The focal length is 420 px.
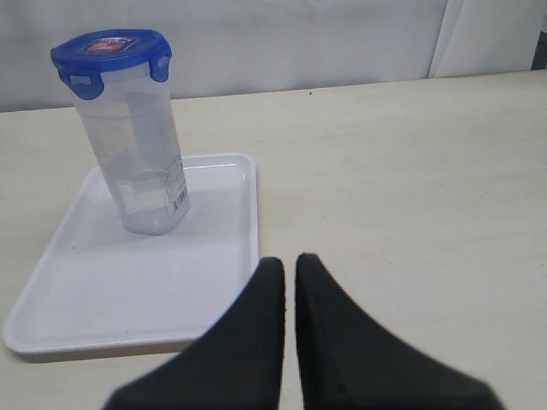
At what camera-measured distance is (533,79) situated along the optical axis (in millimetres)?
702

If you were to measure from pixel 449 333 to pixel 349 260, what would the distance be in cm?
9.9

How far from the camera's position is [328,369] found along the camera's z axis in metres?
0.062

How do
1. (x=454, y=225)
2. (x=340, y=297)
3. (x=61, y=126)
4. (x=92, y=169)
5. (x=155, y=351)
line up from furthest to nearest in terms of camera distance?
(x=61, y=126), (x=92, y=169), (x=454, y=225), (x=155, y=351), (x=340, y=297)

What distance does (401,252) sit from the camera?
383 mm

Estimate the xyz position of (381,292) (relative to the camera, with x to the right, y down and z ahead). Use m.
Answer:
(0.089, 0.086, 0.347)

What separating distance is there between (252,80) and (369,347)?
26.18 inches

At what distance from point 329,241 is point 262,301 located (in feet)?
1.039

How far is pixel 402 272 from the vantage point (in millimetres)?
363

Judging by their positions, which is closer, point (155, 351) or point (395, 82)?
point (155, 351)

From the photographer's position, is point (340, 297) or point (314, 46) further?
point (314, 46)

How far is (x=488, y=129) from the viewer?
0.564 m

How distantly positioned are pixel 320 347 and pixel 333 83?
2.239ft

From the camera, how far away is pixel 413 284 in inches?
13.85

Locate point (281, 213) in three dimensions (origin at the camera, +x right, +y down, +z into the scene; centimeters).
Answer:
(0.9, 2.7, 43.6)

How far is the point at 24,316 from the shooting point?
1.110 ft

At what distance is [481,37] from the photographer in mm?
680

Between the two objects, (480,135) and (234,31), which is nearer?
(480,135)

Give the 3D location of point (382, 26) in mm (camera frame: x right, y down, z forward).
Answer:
(171, -252, 661)

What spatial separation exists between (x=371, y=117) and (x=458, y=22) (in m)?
0.219

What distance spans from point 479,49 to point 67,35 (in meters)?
0.646

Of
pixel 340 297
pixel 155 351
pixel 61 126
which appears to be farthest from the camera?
pixel 61 126

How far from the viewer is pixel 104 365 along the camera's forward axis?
1.007ft
